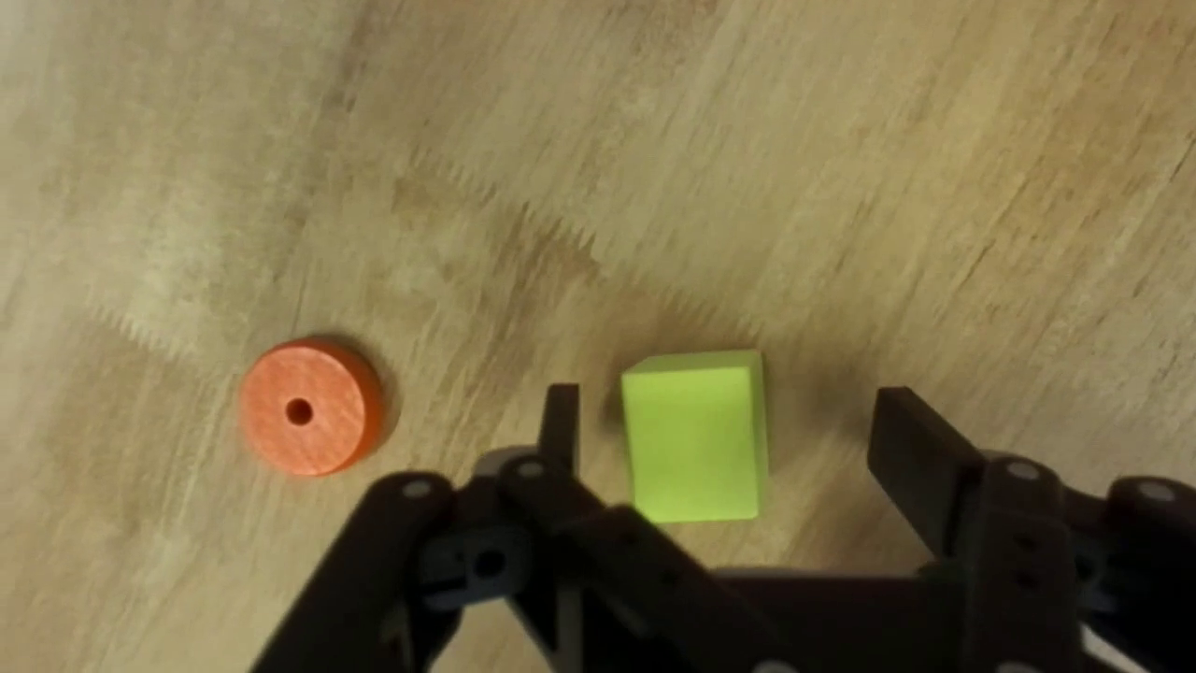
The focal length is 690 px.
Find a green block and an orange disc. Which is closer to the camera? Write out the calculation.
Green block: at (691, 393), depth ≈ 14.3 cm
Orange disc: at (309, 389), depth ≈ 17.9 cm
Comparison: 14.3 < 17.9
Answer: green block
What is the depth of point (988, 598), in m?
0.081
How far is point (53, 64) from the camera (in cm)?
18.7
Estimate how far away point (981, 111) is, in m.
0.160
